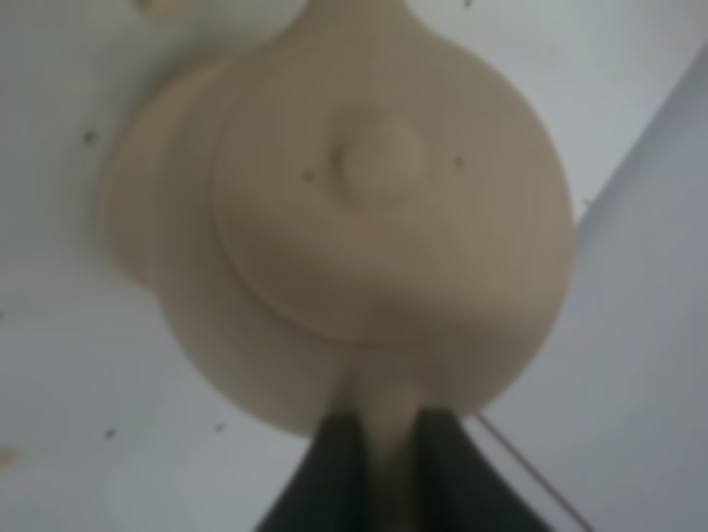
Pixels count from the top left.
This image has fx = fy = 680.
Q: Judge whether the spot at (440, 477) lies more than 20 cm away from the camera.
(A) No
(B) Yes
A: A
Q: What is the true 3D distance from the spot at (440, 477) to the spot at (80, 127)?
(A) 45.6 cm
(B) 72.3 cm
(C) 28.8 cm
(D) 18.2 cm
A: D
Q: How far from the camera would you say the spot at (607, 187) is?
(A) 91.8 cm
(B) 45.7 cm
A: B
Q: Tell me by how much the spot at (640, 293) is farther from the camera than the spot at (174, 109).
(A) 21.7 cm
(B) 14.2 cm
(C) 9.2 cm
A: A
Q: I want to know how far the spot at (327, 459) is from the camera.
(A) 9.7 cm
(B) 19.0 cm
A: A
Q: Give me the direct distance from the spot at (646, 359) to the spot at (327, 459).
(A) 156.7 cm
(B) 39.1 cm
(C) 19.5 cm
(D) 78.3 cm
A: B
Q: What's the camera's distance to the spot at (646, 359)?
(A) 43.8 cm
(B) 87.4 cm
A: A
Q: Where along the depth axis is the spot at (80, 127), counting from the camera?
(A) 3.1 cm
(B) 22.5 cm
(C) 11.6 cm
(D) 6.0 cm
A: B
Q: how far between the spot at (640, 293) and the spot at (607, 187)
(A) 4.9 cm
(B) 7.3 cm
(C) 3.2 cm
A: B
